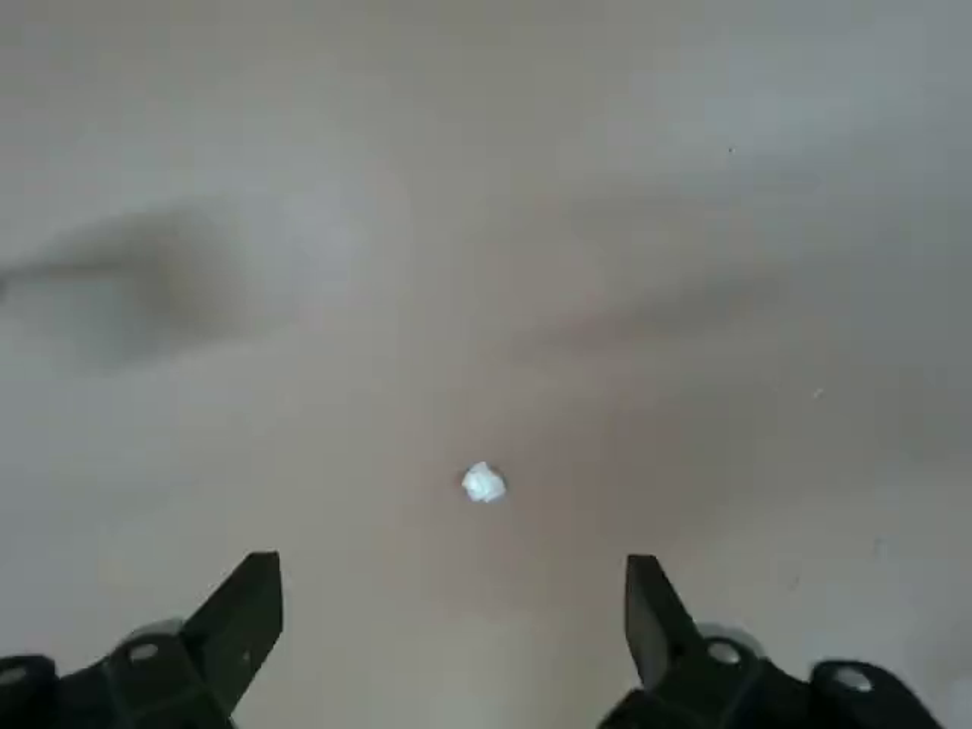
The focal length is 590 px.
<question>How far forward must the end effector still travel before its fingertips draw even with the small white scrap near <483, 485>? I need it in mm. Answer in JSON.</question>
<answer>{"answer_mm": 360}</answer>
